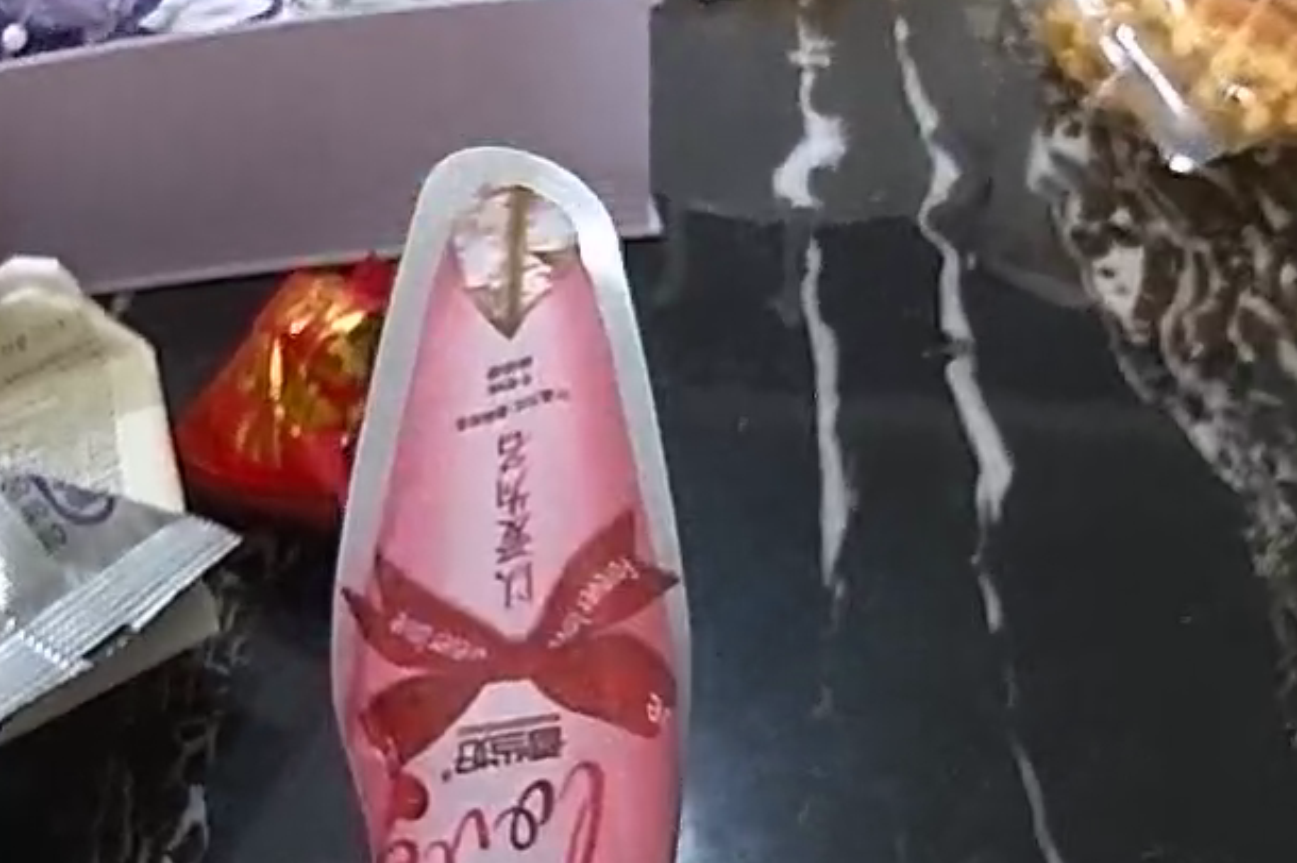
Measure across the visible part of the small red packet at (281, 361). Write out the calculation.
Physical size ≈ 4.4 cm
Edge pixels: (247, 523), (301, 270)
Size in pixels = √((301 − 247)² + (523 − 270)²) = 259 px
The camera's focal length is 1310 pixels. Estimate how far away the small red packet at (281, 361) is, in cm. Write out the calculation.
Distance = focal length × physical size ÷ size in pixels = 1310 × 4.4 ÷ 259 = 22.3 cm
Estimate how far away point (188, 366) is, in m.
0.260
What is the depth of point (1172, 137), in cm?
26.5
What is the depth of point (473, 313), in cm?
16.1
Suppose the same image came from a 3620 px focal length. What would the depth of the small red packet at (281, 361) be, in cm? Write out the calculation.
Distance = focal length × physical size ÷ size in pixels = 3620 × 4.4 ÷ 259 = 61.5 cm
